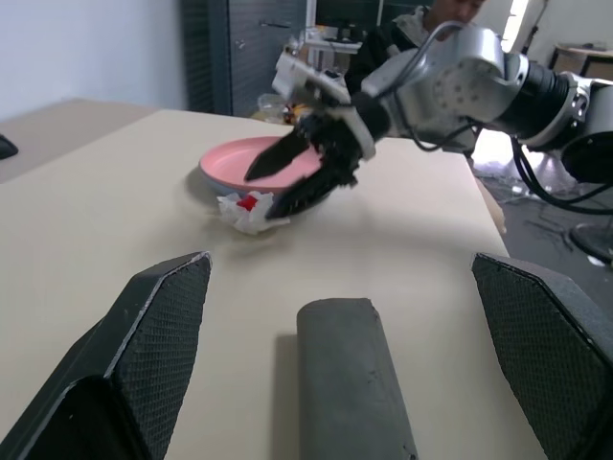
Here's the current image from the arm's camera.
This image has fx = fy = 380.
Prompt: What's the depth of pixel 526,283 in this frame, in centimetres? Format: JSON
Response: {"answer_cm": 7.7}

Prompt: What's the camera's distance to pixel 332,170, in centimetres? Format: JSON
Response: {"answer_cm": 33.0}

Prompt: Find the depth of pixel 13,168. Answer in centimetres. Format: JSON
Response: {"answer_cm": 51.4}

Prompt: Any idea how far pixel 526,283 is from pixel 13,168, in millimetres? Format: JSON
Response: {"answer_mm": 637}

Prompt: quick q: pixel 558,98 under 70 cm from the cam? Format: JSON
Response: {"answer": true}

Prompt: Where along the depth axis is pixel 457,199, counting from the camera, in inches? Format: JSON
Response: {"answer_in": 19.7}

